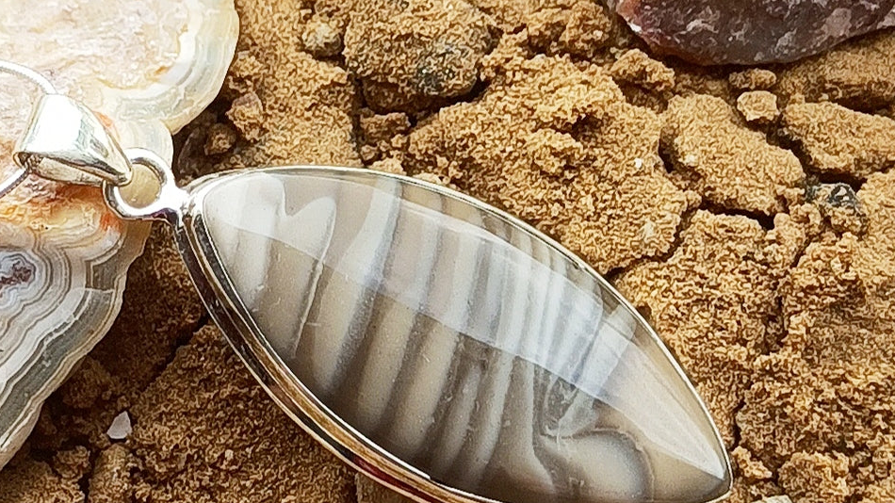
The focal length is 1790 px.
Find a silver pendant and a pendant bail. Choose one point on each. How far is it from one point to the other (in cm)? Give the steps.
Silver pendant: pixel (447, 350), depth ≈ 13.2 cm
Pendant bail: pixel (72, 145), depth ≈ 12.8 cm
Difference across the image ≈ 3.1 cm
Depth difference = 13.2 − 12.8 = 0.4 cm
Distance = √(difference across the image² + depth difference²) = √(3.1² + 0.4²) = 3.1 cm
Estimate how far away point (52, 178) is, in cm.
13.2
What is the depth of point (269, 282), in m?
0.133
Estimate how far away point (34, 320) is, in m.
0.132
